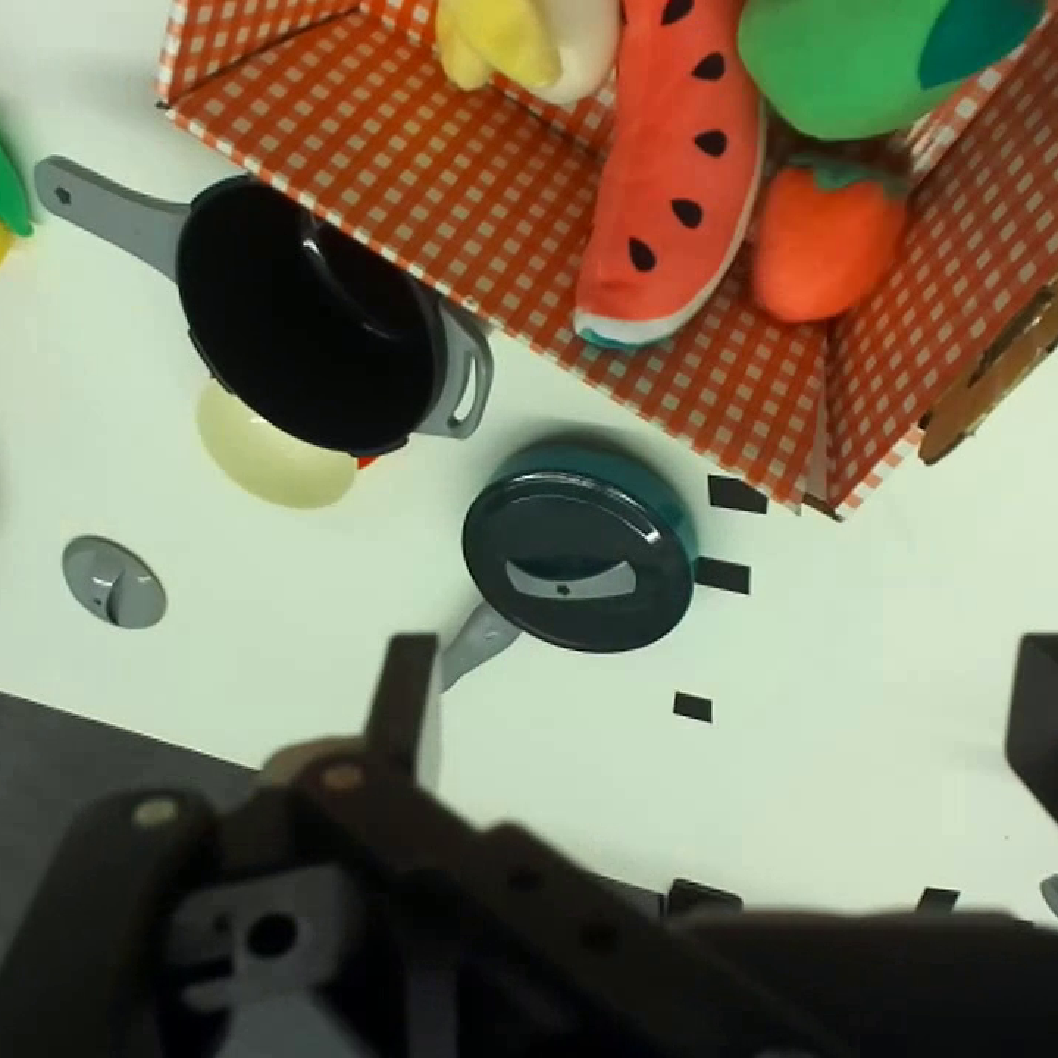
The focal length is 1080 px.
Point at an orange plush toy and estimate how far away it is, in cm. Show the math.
Location: (828, 241)
Edges: (812, 320), (846, 162)
Span in pixels = √((846 − 812)² + (320 − 162)²) = 162 px
Physical span ≈ 5.4 cm
Depth = focal length × physical span ÷ span in pixels = 1080 × 5.4 ÷ 162 = 36.0 cm
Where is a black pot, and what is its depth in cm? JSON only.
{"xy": [309, 315], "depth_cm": 47.2}
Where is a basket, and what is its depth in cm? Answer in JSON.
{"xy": [507, 222], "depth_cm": 38.5}
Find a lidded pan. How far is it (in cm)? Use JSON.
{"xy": [579, 548], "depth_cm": 50.2}
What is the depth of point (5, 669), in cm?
82.9
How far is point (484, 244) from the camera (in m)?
0.376
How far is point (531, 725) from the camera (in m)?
0.657
